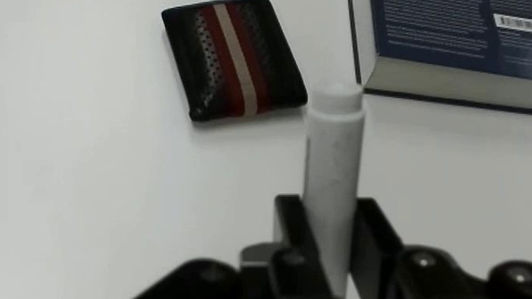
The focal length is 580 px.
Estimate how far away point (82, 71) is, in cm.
43.2
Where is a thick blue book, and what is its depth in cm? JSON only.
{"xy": [478, 35], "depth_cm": 46.1}
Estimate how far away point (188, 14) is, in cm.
45.1
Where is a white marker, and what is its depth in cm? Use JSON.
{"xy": [335, 114], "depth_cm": 15.1}
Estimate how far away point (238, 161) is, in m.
0.418
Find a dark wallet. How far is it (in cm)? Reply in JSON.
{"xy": [238, 69], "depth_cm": 42.4}
